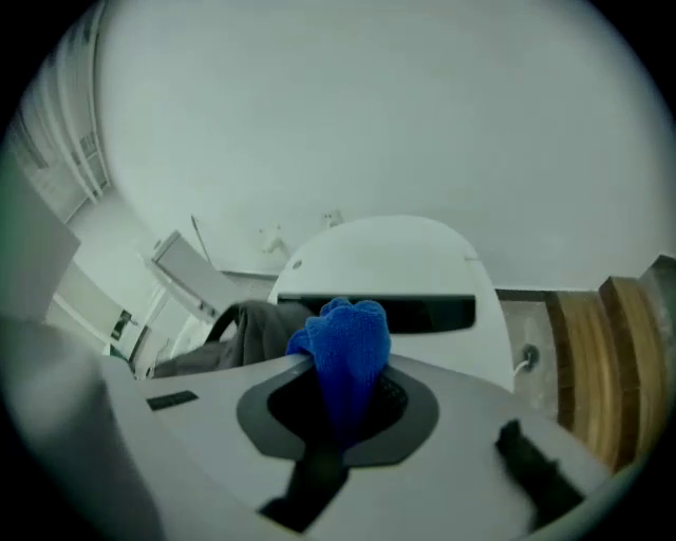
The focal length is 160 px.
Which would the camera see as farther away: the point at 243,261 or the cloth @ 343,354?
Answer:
Measured from the camera, the farther of the point at 243,261 and the cloth @ 343,354 is the point at 243,261.
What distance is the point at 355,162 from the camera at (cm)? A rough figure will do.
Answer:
The z-distance from the camera to the point at 355,162 is 36 centimetres.
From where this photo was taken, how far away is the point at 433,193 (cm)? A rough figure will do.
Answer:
Looking through the camera, the point at 433,193 is about 34 centimetres away.
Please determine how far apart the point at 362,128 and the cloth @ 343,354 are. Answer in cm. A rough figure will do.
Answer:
The vector from the point at 362,128 to the cloth @ 343,354 has a length of 43 centimetres.
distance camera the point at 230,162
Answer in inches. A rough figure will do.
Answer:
The estimated depth of the point at 230,162 from the camera is 19 inches.
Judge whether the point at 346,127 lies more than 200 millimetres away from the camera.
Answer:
yes
